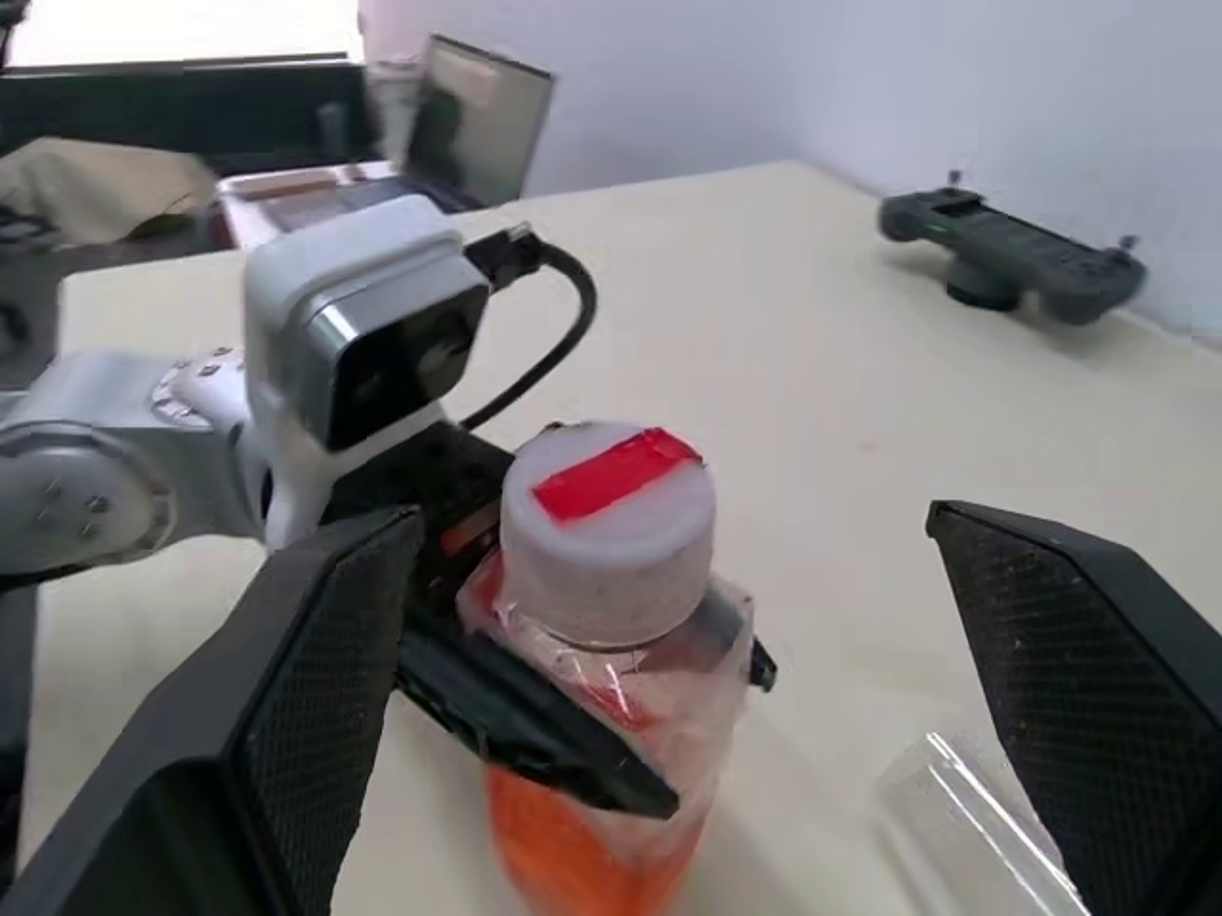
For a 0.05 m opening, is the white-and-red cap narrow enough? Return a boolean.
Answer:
true
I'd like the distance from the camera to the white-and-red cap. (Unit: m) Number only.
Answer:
0.128
